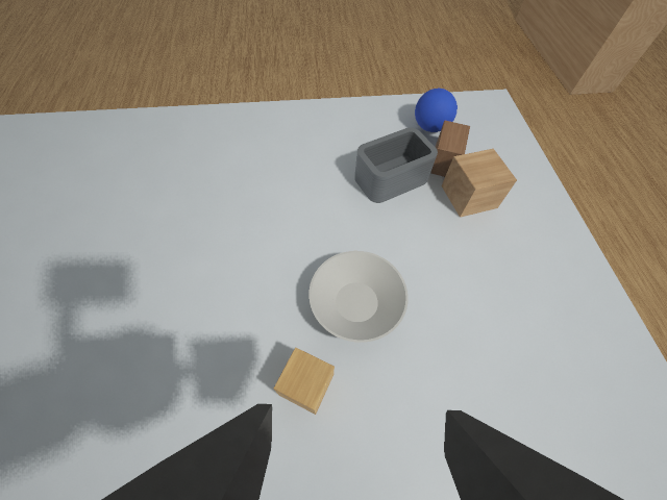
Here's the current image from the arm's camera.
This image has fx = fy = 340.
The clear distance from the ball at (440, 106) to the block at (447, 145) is 10 mm.
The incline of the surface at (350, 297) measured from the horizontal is 0 deg.
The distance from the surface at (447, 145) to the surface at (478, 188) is 78 mm.
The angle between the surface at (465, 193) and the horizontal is 90 deg.
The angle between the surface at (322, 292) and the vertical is 48 deg.
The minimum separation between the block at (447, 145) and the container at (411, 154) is 4 mm.
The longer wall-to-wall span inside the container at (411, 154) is 74 mm.
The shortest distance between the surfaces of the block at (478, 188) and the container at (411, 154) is 19 mm.
